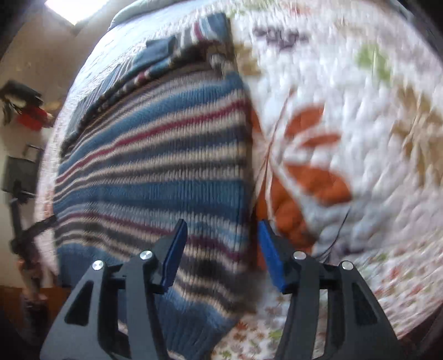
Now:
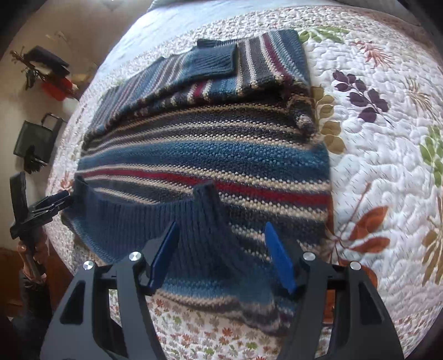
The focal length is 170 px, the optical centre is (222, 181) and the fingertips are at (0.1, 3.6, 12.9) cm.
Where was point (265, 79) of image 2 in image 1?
[186, 46]
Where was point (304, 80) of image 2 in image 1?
[217, 37]
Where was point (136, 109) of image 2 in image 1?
[98, 106]
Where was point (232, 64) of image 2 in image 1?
[168, 49]
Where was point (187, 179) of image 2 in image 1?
[136, 137]
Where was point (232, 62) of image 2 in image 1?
[168, 47]
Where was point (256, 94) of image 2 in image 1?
[182, 60]
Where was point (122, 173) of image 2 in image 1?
[90, 159]
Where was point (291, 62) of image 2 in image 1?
[211, 30]
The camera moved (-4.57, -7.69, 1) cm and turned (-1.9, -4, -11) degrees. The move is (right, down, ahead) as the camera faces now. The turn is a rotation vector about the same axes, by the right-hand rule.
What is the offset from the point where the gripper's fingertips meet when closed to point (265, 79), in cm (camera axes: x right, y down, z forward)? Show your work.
In image 1: (186, 46)
Lens distortion: too large to triangulate
Depth by eye ≈ 14.6 cm
Right of the camera ≈ 4.4 cm
Down from the camera ≈ -10.4 cm
From the fingertips = (right, down, depth) - fingertips = (4.4, -10.4, 14.6) - (0.1, 3.6, 12.9) = (4.3, -14.0, 1.7) cm
Would closing now pinch that exact spot? no
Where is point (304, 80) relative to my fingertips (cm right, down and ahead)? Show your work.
In image 1: (217, 37)
Lens distortion: too large to triangulate
Depth by eye ≈ 13.5 cm
Right of the camera ≈ 8.3 cm
Down from the camera ≈ -10.3 cm
From the fingertips = (right, down, depth) - fingertips = (8.3, -10.3, 13.5) - (0.1, 3.6, 12.9) = (8.2, -13.9, 0.6) cm
Would closing now pinch that exact spot? no
